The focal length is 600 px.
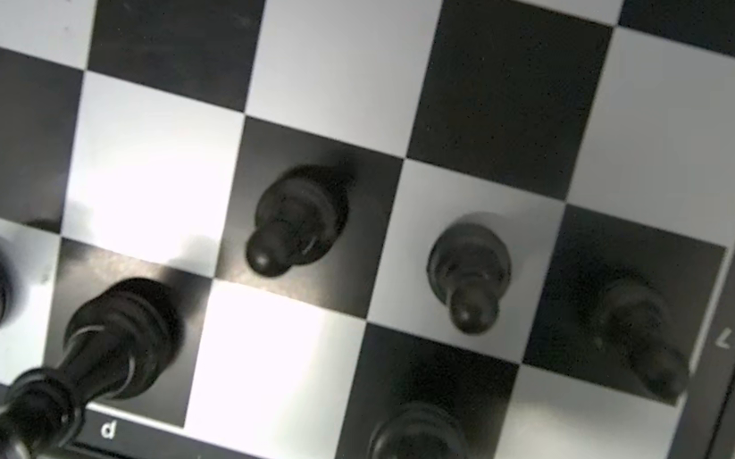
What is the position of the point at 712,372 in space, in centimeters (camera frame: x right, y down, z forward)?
(6.7, 2.6, 11.5)

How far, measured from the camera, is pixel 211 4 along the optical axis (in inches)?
4.34

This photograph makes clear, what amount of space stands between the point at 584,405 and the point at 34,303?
11.2 cm

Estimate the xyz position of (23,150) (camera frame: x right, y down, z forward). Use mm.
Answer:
(-67, -15, 122)

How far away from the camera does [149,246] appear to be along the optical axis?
0.407 ft

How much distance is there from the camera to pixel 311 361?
0.412 feet

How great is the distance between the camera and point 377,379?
125mm

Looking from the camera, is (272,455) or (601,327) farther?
(272,455)

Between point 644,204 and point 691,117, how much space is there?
17 millimetres

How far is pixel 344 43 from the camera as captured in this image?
0.357ft

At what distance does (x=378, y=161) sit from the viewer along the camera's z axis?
11.4 centimetres

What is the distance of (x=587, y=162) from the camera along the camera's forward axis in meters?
0.109

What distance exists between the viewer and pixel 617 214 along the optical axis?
110 mm

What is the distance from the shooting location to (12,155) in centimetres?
12.3

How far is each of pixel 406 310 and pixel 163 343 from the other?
4.7 cm

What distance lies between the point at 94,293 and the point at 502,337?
0.082 m

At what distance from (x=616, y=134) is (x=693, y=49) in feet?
0.064

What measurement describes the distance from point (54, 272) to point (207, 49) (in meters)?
0.053

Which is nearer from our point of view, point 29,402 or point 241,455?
point 29,402

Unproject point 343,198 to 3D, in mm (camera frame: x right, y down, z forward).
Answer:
(-4, -6, 116)

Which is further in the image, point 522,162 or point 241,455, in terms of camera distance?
point 241,455
